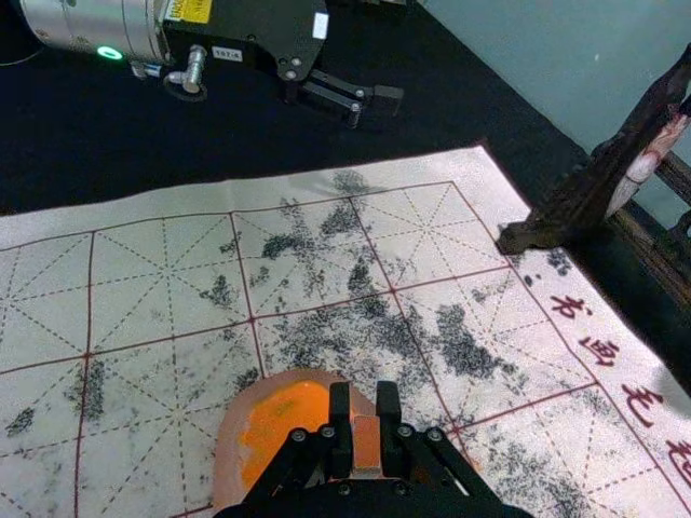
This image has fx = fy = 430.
Which is farther from the spot the photo was taken from, the point at <659, 273> or the point at <588, 272>? Reply in plain English.
The point at <588, 272> is further away.

Does the point at <650, 476> lie beyond 400 mm of the camera? (yes/no)
no

depth from camera for the point at <84, 260>
Use mm. Reply in plain English.
It's 293 mm away.

Can you tell how far the point at <82, 426> is from the camera? Use mm. Reply in plain English.
It's about 225 mm away.

How far does the point at <646, 472> lie from the point of view of this shot? Use mm. Reply in plain English.
230 mm.

distance camera the point at <147, 325>
Use mm. Reply in plain English.
Looks like 266 mm.

